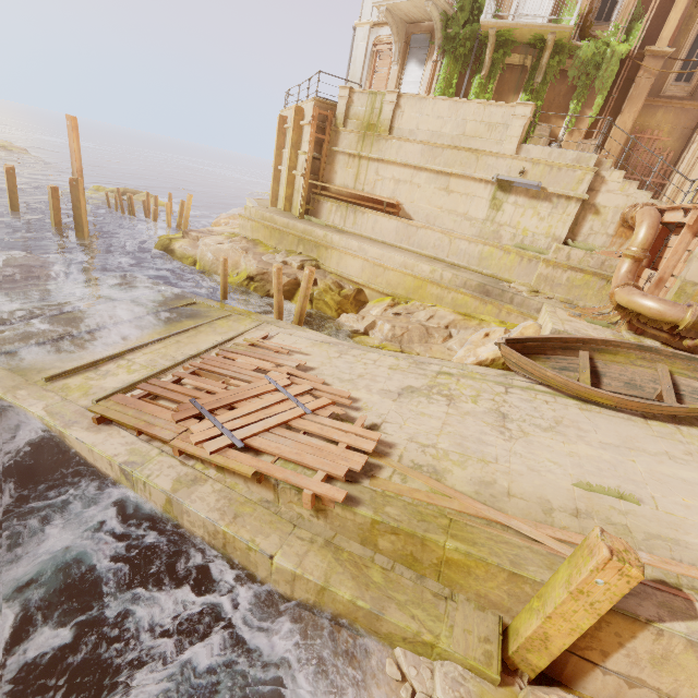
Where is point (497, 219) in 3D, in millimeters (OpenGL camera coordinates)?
(5609, 4869, -13148)

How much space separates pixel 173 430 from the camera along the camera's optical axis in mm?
6098

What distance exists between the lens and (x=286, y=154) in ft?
65.6

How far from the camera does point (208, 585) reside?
5.21 m

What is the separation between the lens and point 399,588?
459 centimetres

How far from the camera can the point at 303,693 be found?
420 cm

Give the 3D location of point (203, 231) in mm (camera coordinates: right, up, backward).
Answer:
(-7659, 6168, -18359)

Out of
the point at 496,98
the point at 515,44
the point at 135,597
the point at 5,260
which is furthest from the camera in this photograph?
the point at 496,98

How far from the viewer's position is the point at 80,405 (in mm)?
7000

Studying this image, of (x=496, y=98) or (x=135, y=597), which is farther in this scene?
(x=496, y=98)

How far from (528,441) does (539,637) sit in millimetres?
3279

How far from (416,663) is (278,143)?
23238 millimetres

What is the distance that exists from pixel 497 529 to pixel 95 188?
1443 inches

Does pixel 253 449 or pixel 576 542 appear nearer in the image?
pixel 576 542

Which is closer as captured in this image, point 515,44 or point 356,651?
point 356,651

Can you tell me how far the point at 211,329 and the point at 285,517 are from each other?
723 centimetres

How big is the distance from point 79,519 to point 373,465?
4.92 meters

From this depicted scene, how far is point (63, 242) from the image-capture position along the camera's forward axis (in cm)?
1856

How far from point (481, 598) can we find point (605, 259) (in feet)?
37.2

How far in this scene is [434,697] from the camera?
12.9ft

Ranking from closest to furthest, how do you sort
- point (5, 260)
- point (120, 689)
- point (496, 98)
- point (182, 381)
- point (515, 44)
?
1. point (120, 689)
2. point (182, 381)
3. point (5, 260)
4. point (515, 44)
5. point (496, 98)

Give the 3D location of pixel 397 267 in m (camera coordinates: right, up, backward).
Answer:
(1.89, 3.17, -13.62)

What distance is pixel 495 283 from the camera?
1264cm
